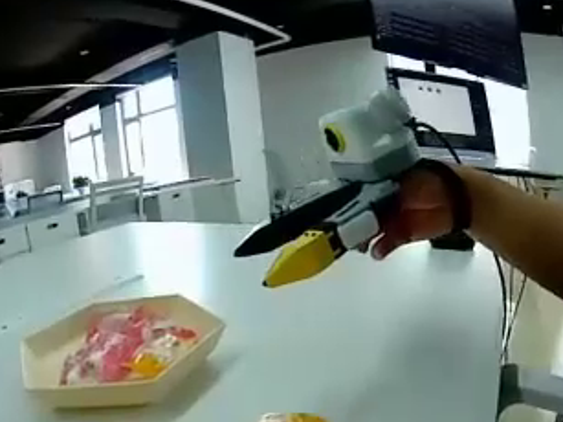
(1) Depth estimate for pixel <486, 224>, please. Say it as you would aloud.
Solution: Thirty-five centimetres.
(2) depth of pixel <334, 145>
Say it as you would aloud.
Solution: Thirty-four centimetres.
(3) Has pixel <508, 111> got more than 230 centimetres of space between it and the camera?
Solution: Yep.
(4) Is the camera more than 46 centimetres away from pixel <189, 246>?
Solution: Yep.
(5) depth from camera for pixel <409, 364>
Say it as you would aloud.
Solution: Thirty-one centimetres.
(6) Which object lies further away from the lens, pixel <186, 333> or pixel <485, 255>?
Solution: Pixel <485, 255>.
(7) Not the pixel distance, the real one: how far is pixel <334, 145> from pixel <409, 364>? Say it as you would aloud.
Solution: Twenty centimetres.
